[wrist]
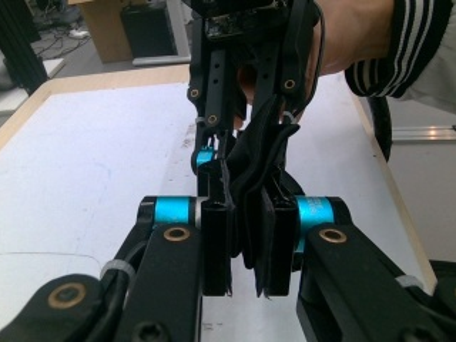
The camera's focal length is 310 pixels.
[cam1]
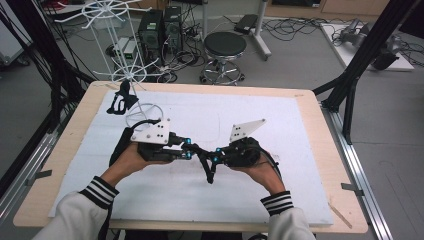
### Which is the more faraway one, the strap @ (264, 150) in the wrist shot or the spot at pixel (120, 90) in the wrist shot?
the spot at pixel (120, 90) in the wrist shot

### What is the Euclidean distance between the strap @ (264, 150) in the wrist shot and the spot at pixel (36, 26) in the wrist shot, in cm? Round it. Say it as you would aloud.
three hundred seventy-six centimetres

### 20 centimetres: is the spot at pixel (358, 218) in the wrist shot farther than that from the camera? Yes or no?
yes

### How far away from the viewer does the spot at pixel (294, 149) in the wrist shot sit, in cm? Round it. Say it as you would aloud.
thirty-seven centimetres

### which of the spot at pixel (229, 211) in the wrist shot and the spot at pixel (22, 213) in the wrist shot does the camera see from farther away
the spot at pixel (22, 213) in the wrist shot

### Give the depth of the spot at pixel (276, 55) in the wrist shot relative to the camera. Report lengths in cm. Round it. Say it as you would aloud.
seventeen centimetres

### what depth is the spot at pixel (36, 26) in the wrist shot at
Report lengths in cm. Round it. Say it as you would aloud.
two hundred ninety-six centimetres

